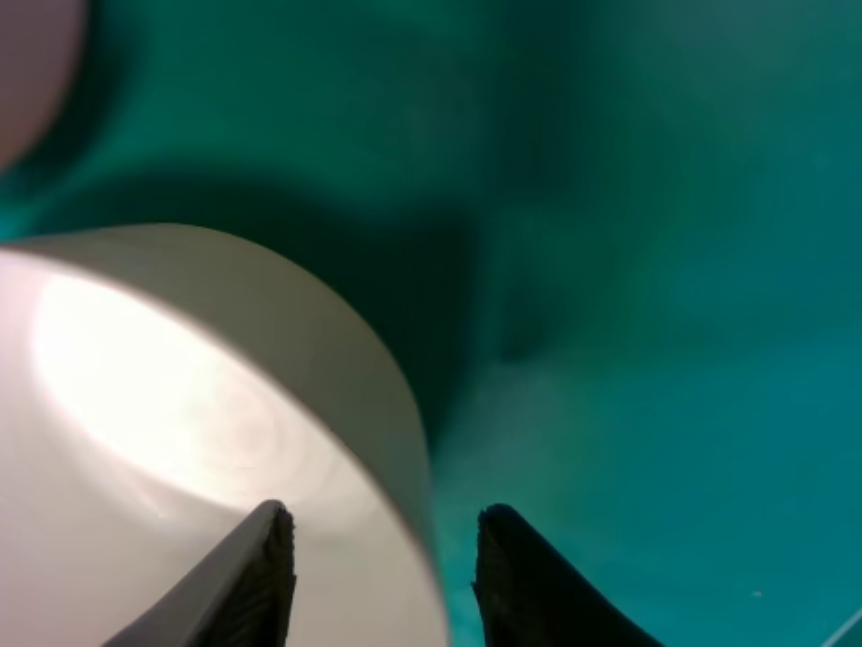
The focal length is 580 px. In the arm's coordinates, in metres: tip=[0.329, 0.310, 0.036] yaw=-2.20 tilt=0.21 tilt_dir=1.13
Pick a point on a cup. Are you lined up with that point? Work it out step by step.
Cup: pixel (97, 385)
Where the gripper would land: (420, 396)
Error right in the image ≈ -0.076 m
Error up in the image ≈ -0.002 m
Image right, in the arm's axes = (cos(yaw), sin(yaw)) = (cos(-2.20), sin(-2.20)) = (-0.589, -0.808)
Image up, in the arm's axes = (-sin(yaw), cos(yaw)) = (0.808, -0.589)
Move = error right × image right + error up × image up = -0.076 × (-0.589, -0.808) + (-0.002) × (0.808, -0.589) = (0.043, 0.063) m
Goal = tip + move = (0.329, 0.310) + (0.043, 0.063) = (0.372, 0.373) m
Length of the move = √(0.043² + 0.063²) = 0.076 m
Lined up (within 0.02 m)? 0.076 ≥ 0.02, so no
